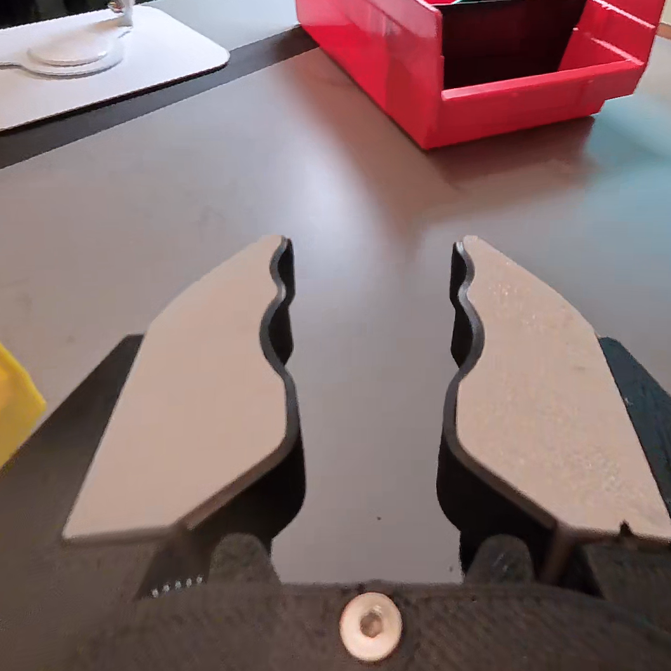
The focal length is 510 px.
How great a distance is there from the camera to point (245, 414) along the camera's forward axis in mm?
80

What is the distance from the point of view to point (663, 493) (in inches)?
2.61

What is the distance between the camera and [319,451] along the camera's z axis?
23.2 cm

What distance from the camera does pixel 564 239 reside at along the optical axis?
0.321 m

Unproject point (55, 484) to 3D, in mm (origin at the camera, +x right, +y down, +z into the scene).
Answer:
(-36, 18, 73)

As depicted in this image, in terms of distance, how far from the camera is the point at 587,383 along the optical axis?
0.268 feet

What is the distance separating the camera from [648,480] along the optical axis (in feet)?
0.222

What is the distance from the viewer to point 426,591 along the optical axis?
5.6cm

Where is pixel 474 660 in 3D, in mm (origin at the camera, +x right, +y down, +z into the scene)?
(13, 30, 51)

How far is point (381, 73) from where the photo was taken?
38.0 centimetres

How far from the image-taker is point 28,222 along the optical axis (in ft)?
1.029

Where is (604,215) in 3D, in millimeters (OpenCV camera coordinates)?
(192, -86, 338)
